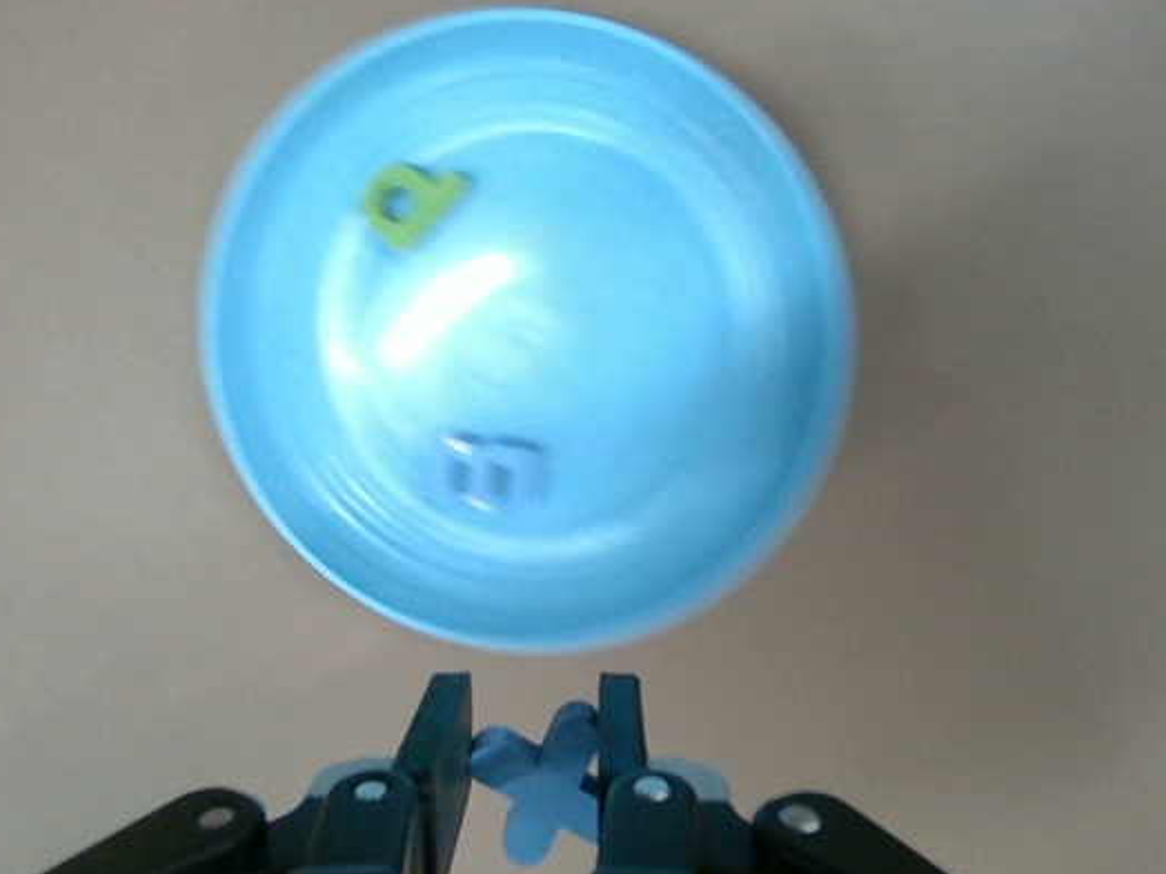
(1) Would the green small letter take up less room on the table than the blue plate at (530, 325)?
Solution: yes
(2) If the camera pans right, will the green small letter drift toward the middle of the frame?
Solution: no
